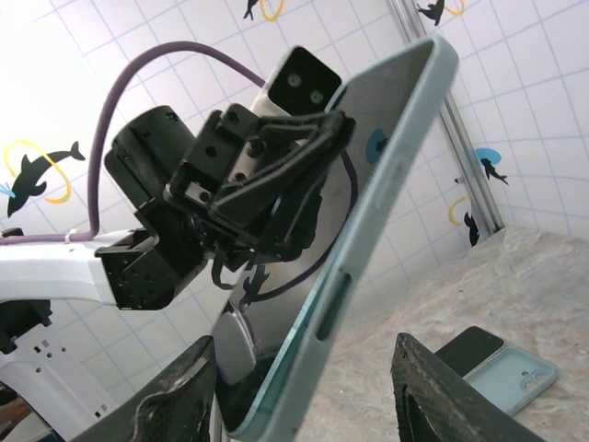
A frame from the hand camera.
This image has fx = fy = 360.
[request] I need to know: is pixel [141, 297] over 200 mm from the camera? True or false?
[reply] True
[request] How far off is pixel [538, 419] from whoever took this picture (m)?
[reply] Around 0.389 m
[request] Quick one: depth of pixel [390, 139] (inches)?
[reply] Around 4.3 in
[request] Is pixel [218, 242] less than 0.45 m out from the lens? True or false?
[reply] True
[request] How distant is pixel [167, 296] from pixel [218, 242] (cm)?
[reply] Around 8.5 cm
